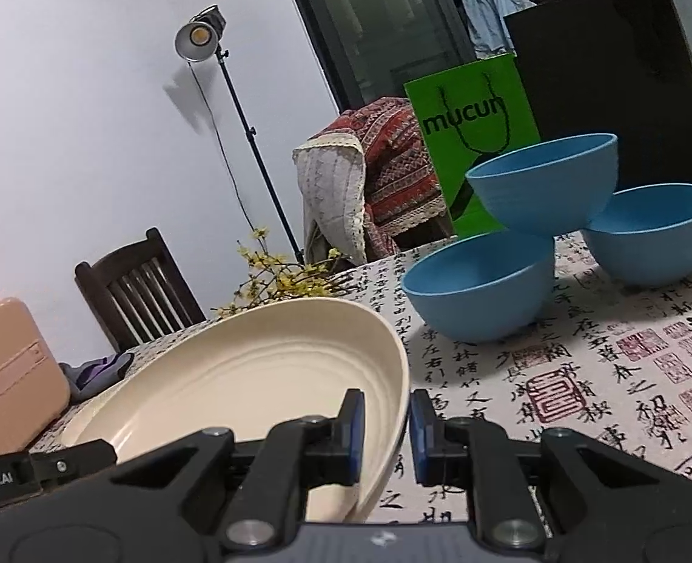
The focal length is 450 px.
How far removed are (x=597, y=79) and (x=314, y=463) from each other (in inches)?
25.12

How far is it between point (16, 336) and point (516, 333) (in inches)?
31.52

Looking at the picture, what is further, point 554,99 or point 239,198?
point 239,198

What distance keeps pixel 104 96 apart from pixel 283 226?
98.1 centimetres

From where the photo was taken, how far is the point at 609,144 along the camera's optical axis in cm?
32.0

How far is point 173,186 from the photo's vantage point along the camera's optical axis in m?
1.660

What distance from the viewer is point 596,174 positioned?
1.068 ft

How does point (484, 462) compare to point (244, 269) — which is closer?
point (484, 462)

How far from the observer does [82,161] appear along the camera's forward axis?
3.879 ft

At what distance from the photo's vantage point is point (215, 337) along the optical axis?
0.819 feet

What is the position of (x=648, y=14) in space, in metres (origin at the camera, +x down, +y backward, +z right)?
(-0.350, -0.405, 0.377)

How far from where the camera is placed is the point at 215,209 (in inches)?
76.73

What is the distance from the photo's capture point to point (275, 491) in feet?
0.223

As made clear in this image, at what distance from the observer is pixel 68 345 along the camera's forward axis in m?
0.962

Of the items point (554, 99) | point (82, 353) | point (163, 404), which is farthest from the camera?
point (82, 353)

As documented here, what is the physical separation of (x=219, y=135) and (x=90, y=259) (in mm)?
1039

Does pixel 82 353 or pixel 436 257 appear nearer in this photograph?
pixel 436 257

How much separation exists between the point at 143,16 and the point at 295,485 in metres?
2.231

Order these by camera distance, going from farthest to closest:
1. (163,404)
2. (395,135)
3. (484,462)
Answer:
1. (395,135)
2. (163,404)
3. (484,462)

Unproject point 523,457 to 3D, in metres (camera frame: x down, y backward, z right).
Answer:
(0.037, -0.085, 0.037)

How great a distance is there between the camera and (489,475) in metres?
0.070

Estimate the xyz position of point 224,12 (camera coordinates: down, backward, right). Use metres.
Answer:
(-1.321, -1.886, -0.628)

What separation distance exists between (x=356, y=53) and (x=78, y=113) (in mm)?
1359
